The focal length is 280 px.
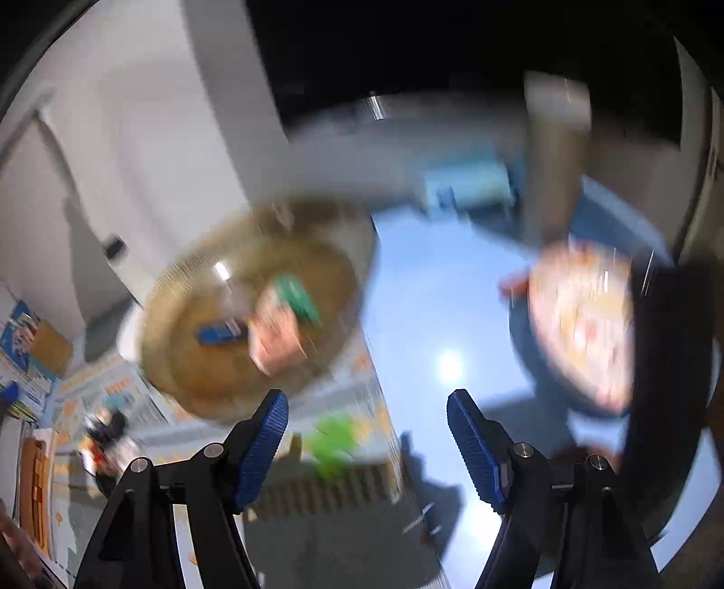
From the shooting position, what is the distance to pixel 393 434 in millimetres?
197

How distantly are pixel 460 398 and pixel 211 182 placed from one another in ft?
1.344

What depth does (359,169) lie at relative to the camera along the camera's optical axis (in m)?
0.369

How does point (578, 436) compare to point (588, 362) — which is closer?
point (578, 436)

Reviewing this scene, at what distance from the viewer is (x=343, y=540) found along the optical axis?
0.495 feet

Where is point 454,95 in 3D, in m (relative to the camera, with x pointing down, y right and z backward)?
(-0.242, 0.096, -0.216)

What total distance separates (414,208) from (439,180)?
69mm

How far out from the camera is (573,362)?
16.7cm

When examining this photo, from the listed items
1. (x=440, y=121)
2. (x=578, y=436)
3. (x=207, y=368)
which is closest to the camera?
(x=578, y=436)

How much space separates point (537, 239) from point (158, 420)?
484 millimetres

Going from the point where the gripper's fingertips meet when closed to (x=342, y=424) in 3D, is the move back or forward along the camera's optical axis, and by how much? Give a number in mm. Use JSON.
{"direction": "forward", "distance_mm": 81}

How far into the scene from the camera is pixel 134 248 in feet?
1.130

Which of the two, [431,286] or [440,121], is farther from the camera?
[440,121]

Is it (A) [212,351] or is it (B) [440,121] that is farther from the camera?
(B) [440,121]

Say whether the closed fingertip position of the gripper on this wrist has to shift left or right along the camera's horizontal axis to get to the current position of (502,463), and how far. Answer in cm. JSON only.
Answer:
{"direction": "right", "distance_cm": 3.8}

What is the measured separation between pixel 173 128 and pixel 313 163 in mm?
216

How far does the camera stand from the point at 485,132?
13.41 inches

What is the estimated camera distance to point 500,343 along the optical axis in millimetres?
226

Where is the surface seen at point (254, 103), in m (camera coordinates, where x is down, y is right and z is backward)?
(-0.279, -0.142, -0.257)

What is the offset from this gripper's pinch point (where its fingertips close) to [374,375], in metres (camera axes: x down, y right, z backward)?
(0.010, 0.007, -0.103)

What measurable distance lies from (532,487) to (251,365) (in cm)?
26.1

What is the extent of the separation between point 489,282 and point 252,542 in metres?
0.328

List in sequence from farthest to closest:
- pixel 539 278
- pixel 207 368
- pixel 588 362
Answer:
pixel 207 368 > pixel 539 278 > pixel 588 362

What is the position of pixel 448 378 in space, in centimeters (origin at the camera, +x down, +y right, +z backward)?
(4.7, 6.8, -21.7)

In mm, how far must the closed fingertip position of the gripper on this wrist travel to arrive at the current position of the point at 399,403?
92

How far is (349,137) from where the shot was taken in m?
0.327

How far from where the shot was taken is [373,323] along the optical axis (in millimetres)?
267
